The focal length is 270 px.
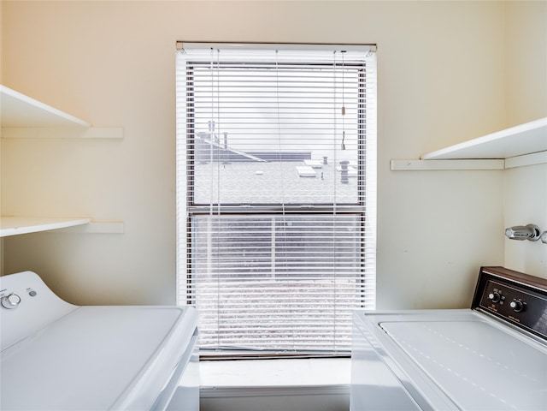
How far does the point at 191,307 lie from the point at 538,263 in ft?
5.25

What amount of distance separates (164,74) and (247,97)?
1.42 ft

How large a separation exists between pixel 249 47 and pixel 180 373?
146 centimetres

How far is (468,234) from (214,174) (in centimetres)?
138

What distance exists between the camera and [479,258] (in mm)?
1420

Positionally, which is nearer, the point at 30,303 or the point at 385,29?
the point at 30,303

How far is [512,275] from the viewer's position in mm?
1188

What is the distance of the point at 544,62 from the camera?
1.21 m

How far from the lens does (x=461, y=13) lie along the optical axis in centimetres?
140

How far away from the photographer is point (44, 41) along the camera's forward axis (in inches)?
52.9

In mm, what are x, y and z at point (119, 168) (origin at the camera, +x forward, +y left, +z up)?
(1363, 786, 190)

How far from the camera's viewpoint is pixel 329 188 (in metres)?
1.43

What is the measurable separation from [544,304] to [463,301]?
0.45m

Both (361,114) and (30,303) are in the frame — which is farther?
(361,114)

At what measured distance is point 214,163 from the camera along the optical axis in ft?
4.60

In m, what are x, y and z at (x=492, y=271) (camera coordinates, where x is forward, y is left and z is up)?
(1.27, -1.04, -0.31)

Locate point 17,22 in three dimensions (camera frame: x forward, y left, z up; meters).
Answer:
(1.33, 1.28, 0.91)

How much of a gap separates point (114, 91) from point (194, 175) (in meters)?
0.57

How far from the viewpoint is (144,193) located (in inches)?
54.0

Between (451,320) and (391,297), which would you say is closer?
(451,320)

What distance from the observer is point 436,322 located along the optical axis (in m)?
1.16
